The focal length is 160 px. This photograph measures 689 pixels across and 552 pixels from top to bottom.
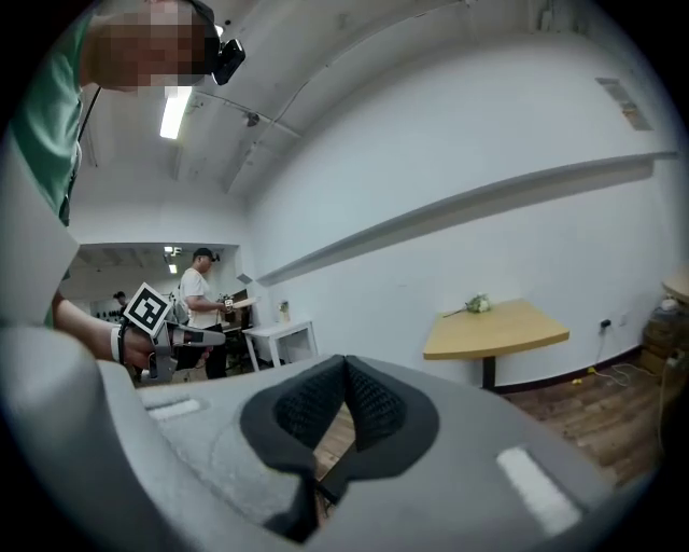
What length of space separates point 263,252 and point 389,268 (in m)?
1.920

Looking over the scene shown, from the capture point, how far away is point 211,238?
6.962 ft

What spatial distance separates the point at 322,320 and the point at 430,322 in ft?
3.787

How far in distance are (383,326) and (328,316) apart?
2.123 ft

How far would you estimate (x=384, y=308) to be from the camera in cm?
135.7

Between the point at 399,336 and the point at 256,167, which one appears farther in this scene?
the point at 256,167

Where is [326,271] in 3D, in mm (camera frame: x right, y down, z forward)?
(-213, -39, 1741)

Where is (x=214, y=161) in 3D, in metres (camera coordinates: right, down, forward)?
(-2.063, -1.780, 1.813)

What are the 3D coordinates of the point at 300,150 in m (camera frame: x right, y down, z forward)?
(-0.572, -1.561, 1.709)

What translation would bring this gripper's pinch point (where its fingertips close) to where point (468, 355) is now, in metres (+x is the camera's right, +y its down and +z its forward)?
(0.473, 0.253, 0.389)

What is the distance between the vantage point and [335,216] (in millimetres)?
1436

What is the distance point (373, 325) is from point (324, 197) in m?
1.301

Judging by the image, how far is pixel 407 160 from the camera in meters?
1.012

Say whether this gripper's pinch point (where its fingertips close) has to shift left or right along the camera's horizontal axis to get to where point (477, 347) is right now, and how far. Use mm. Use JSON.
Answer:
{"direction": "right", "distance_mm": 509}

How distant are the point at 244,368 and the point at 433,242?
317.5 centimetres

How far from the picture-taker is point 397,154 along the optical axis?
1.047 meters

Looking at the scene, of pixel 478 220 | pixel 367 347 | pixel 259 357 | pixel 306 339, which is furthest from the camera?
pixel 259 357

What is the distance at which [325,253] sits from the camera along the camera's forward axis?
68.60 inches

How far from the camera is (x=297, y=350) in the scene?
216.6 centimetres

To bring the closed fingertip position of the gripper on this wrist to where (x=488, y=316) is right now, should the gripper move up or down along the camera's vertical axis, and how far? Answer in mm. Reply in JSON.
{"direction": "down", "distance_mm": 178}

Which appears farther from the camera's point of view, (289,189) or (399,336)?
(289,189)

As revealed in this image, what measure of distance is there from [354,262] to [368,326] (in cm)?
60.9

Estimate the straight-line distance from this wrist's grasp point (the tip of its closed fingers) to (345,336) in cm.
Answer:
164.3

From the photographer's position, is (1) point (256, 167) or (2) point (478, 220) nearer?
(2) point (478, 220)

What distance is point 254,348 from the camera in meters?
2.764

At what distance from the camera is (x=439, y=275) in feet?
3.559

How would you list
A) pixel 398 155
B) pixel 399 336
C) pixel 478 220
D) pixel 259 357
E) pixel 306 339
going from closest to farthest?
pixel 478 220 → pixel 398 155 → pixel 399 336 → pixel 306 339 → pixel 259 357
